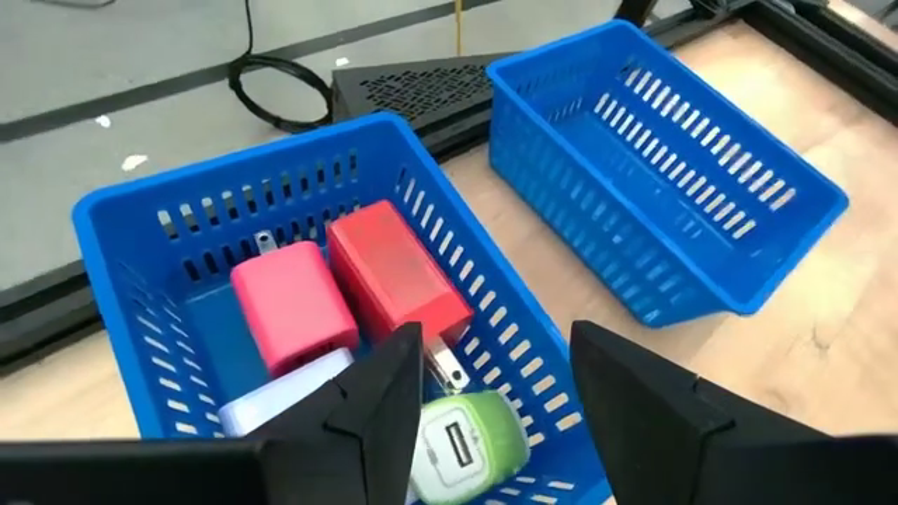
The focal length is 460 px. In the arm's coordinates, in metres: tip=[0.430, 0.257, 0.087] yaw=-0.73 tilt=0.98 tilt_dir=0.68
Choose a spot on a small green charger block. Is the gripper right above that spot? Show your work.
Small green charger block: at (472, 449)
Going straight down, the gripper lands at: (458, 387)
Error right in the picture ~ 0.005 m
Error up in the picture ~ -0.017 m
Picture right, in the arm's axes = (cos(yaw), sin(yaw)) = (cos(-0.73), sin(-0.73)) = (0.745, -0.667)
Picture up, in the arm's axes = (-sin(yaw), cos(yaw)) = (0.667, 0.745)
Move = error right * picture right + error up * picture up = 0.005 * (0.745, -0.667) + (-0.017) * (0.667, 0.745) = (-0.008, -0.016) m
Target = tip + move = (0.430, 0.257) + (-0.008, -0.016) = (0.422, 0.241) m
Distance to move = sqrt((-0.008)**2 + (-0.016)**2) = 0.018 m
Lined up (within 0.02 m)? 0.018 < 0.02, so yes
